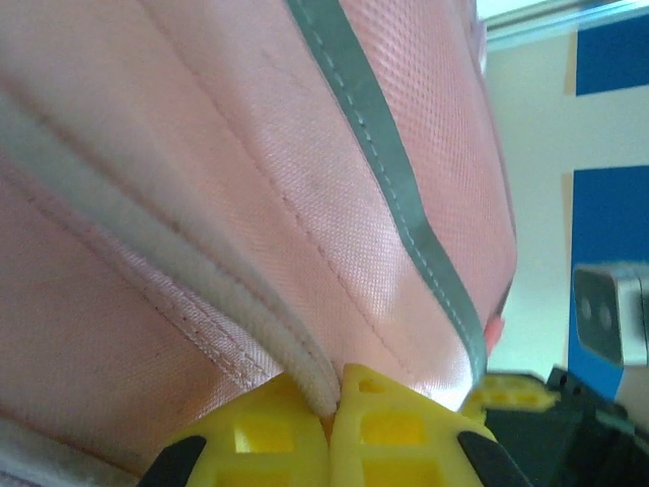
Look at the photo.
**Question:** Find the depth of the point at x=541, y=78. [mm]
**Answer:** The point at x=541, y=78 sits about 624 millimeters away.

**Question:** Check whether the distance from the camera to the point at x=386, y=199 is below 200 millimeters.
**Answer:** Yes.

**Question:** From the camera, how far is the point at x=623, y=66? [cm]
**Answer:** Estimated at 56.5 centimeters.

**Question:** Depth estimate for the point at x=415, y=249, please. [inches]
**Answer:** Looks like 4.4 inches.

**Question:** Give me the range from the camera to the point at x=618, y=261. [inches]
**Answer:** Looks like 22.3 inches.

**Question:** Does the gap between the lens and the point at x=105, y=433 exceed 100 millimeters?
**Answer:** No.

